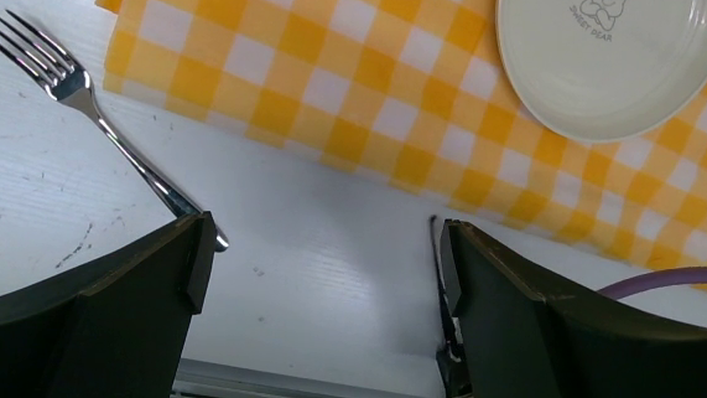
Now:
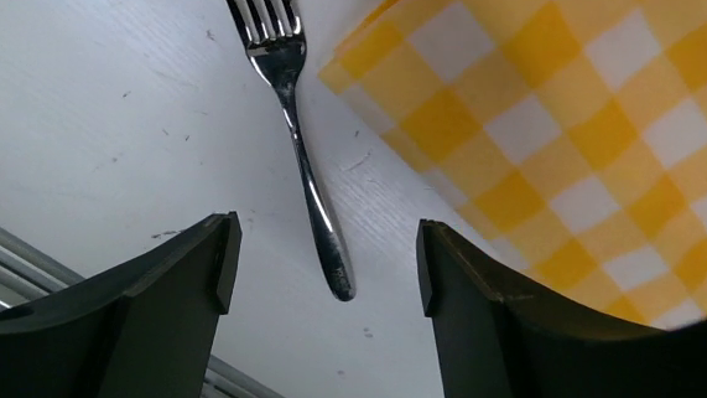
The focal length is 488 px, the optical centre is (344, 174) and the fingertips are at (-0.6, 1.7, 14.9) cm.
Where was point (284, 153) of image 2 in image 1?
[115, 154]
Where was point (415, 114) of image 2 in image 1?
[174, 81]
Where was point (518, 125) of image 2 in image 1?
[243, 58]
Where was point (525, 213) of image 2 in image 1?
[291, 115]
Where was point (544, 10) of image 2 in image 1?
out of view
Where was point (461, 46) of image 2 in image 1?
[172, 24]
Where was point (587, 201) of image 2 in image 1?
[325, 87]
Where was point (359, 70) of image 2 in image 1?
[122, 69]
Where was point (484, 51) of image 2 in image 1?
[189, 21]
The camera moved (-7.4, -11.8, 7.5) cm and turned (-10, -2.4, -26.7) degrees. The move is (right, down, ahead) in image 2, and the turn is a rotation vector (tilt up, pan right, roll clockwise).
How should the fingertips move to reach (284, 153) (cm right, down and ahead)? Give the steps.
Match in image 1: (115, 154)
Lens distortion: small
Corrected for the turn = (115, 154) rotated by (10, 2.4, 26.7) degrees = (184, -28)
Parallax in y = -28 - 153 = -181 px
Pixels from centre = -28 - 174 = -202 px
Depth = (focal length * move down - pixels from centre * move ahead) / parallax = (488 * (-11.8) - (-202) * 7.5) / (-181) = (-5758.4 - (-1515)) / (-181) = -4243.4 / (-181) = 23.4 cm
Right of the camera = (x - centre x) * depth / focal length = (284 - 344) * 23.4 / 488 = -2.9 cm
Down from the camera = (y - centre y) * depth / focal length = (153 - 174) * 23.4 / 488 = -1.0 cm
From the fingertips = (right, down, depth) - fingertips = (-2.9, -1.0, 23.4) - (-0.6, 1.7, 14.9) = (-2.3, -2.7, 8.5) cm
Is that point where the fingertips would close? no
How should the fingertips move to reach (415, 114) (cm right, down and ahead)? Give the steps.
Match in image 1: (174, 81)
Lens distortion: small
Corrected for the turn = (174, 81) rotated by (10, 2.4, 26.7) degrees = (269, -74)
Parallax in y = -74 - 114 = -188 px
Pixels from centre = -74 - 174 = -248 px
Depth = (focal length * move down - pixels from centre * move ahead) / parallax = (488 * (-11.8) - (-248) * 7.5) / (-188) = (-5758.4 - (-1860)) / (-188) = -3898.4 / (-188) = 20.7 cm
Right of the camera = (x - centre x) * depth / focal length = (415 - 344) * 20.7 / 488 = 3.0 cm
Down from the camera = (y - centre y) * depth / focal length = (114 - 174) * 20.7 / 488 = -2.5 cm
From the fingertips = (right, down, depth) - fingertips = (3.0, -2.5, 20.7) - (-0.6, 1.7, 14.9) = (3.6, -4.2, 5.8) cm
Is that point where the fingertips would close? no
